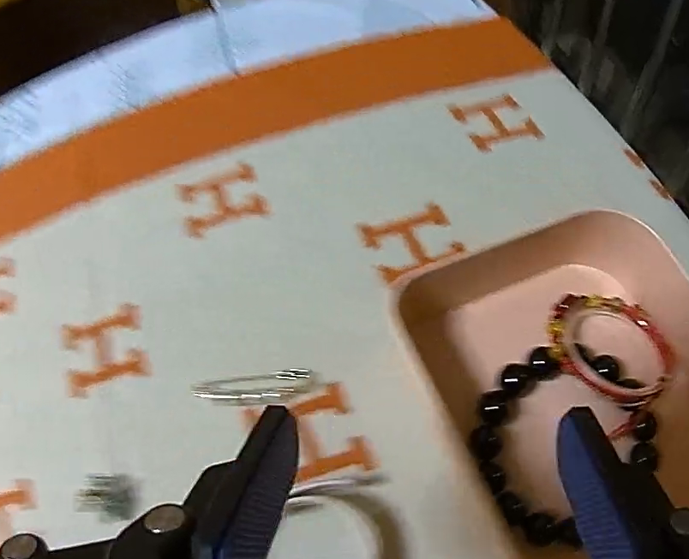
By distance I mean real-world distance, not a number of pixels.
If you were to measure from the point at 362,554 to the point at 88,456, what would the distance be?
5.50 inches

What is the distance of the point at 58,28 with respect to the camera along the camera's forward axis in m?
0.92

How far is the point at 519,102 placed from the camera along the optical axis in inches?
12.69

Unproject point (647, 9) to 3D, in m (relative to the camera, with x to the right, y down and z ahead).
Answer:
(0.378, -0.356, 0.534)

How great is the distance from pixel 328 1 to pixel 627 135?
1.655ft

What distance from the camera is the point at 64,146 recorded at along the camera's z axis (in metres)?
0.35

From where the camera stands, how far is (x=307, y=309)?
0.850ft

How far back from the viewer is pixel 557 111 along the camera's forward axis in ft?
1.03

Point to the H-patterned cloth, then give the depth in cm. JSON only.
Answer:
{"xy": [123, 262], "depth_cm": 28.5}

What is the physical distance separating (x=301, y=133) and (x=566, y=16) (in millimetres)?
642

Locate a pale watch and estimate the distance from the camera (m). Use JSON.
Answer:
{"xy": [339, 552], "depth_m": 0.199}

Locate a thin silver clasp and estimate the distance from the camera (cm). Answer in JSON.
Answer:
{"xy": [253, 384], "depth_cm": 24.1}

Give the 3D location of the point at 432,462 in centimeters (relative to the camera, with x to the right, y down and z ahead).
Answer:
(3.6, 7.9, 21.5)

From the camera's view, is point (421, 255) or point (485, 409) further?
point (421, 255)

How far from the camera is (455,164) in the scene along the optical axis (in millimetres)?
297

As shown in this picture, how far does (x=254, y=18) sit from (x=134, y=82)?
115 mm

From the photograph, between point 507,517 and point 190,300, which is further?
point 190,300

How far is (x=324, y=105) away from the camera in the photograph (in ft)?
1.10

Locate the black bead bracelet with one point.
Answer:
[493,414]

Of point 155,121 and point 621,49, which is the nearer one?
point 155,121

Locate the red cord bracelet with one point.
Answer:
[613, 342]

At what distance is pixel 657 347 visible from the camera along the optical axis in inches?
8.61
